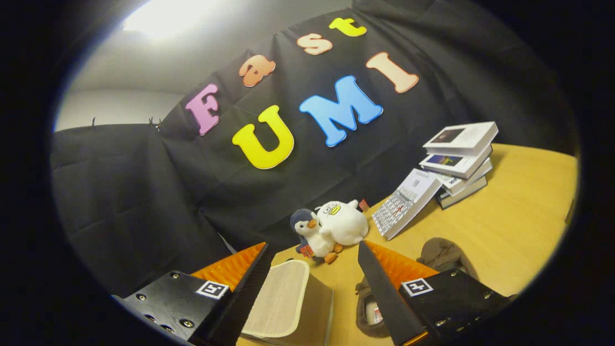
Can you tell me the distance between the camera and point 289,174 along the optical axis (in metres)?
0.95

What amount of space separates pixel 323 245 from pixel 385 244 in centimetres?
20.3

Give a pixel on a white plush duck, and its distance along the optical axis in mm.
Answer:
[342, 222], 564 mm

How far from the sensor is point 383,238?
0.49 m

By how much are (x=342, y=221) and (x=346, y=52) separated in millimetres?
1025

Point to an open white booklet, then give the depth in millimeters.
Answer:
(406,202), 483 millimeters

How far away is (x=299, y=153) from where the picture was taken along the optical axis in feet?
3.06

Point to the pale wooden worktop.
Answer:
(508, 227)

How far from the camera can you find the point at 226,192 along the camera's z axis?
1.00 meters

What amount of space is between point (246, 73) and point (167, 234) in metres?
1.17

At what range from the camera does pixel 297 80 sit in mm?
885

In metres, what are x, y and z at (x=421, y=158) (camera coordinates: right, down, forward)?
(0.601, -0.088, 0.819)

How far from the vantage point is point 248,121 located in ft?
3.13

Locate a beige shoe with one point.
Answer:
(373, 320)

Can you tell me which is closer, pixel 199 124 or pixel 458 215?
pixel 458 215

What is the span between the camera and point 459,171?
1.173 feet

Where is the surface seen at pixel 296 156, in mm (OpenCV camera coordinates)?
(-58, -99, 939)

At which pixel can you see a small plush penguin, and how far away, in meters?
(309,235), 0.572 meters

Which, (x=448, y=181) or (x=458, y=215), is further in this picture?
(x=448, y=181)

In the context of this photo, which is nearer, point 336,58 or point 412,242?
point 412,242

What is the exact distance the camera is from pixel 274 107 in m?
0.93

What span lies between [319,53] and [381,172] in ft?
2.83
